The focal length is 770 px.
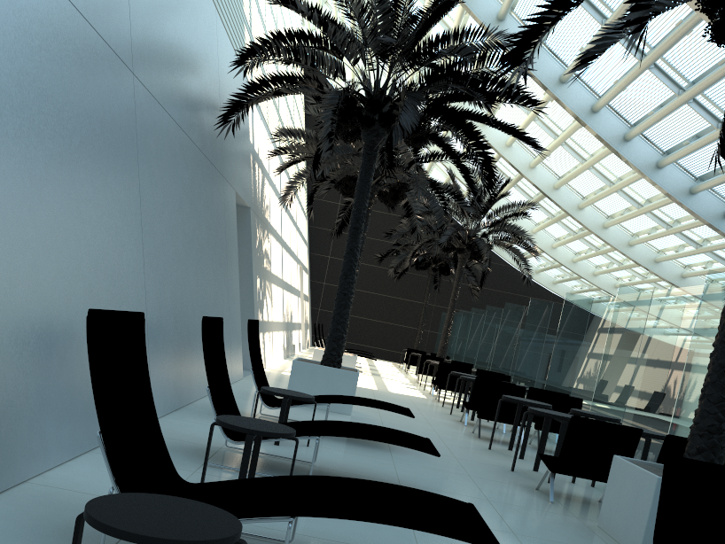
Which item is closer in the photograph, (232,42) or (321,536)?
(321,536)

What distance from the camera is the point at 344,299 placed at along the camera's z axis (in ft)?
39.1

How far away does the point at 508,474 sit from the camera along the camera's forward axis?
27.9ft

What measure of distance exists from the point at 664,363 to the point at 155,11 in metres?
7.51

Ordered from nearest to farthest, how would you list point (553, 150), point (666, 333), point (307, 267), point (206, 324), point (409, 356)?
point (206, 324) → point (666, 333) → point (553, 150) → point (409, 356) → point (307, 267)

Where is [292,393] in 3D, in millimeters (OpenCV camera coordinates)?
(-706, 1224, 7751)

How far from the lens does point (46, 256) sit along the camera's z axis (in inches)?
203

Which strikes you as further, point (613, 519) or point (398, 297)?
point (398, 297)

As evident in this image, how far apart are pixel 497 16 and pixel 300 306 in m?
13.9

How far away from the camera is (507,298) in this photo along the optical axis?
36668 mm

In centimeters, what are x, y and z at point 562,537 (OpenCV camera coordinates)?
(158, 206, 581)

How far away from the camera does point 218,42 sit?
509 inches

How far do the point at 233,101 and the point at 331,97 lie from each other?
1.59m

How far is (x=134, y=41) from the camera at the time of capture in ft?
25.6

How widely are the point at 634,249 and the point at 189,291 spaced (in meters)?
17.9

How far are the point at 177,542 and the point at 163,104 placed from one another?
716 cm

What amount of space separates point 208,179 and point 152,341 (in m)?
4.17

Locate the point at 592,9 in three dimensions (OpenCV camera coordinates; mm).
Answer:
(4203, -4704, 15314)

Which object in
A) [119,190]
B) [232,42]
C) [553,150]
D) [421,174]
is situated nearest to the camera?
[119,190]

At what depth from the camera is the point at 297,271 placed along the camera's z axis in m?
28.5

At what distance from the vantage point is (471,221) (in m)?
24.4

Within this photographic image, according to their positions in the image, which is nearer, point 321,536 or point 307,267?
point 321,536

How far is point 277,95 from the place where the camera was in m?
12.8
